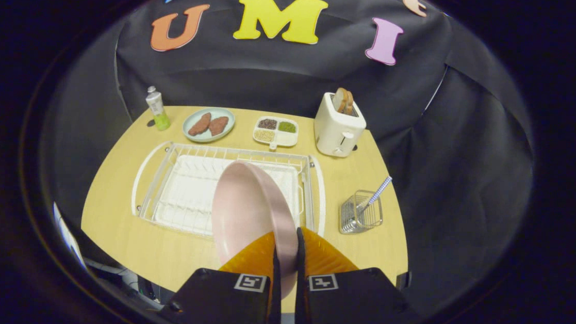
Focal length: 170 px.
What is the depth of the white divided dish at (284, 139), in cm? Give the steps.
Physical span ≈ 17.0 cm
Edges: (254, 127), (298, 135)
Span in pixels = √((298 - 254)² + (135 - 127)²) = 45 px
Distance from the camera = focal length · physical span / span in pixels = 170 · 17.0 / 45 = 64.2 cm
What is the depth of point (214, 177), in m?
0.43
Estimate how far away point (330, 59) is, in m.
0.55
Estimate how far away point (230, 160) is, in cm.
48.4
